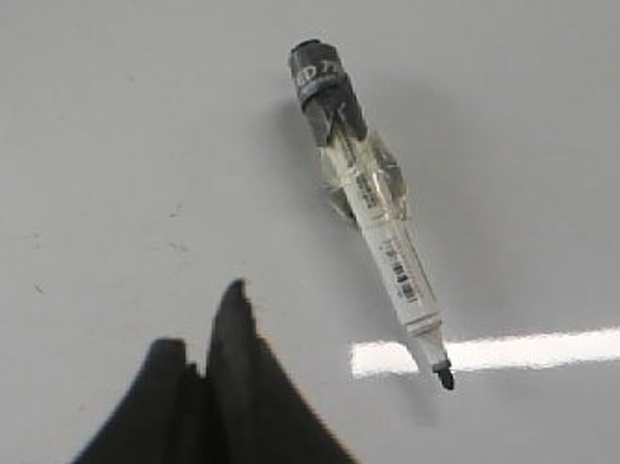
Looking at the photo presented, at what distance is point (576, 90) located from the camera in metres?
0.370

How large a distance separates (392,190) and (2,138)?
158 millimetres

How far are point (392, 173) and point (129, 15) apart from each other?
13.0cm

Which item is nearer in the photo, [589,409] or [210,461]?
[210,461]

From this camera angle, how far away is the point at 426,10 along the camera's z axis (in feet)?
1.237

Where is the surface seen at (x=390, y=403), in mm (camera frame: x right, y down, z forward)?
(29, 63, 343)

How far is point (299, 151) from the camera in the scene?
36.3 centimetres

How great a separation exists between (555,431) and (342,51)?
0.166 meters

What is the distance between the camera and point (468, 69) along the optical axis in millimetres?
371

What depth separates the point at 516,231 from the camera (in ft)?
1.171

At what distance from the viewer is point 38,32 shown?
1.219ft

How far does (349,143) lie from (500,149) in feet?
0.217

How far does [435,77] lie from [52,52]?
0.517 ft

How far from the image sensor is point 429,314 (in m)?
0.330

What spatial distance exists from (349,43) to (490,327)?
0.411 ft

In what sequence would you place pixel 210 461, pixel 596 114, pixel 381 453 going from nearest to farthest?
pixel 210 461
pixel 381 453
pixel 596 114

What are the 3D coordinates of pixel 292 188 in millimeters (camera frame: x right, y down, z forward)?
(-7, -17, 360)

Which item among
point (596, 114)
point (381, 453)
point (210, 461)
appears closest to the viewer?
point (210, 461)

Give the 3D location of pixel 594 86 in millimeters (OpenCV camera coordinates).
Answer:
(111, -57, 370)

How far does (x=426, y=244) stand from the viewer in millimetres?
356

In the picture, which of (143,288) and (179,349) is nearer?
(179,349)

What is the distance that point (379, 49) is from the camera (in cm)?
37.3

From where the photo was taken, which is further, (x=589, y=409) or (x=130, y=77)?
(x=130, y=77)
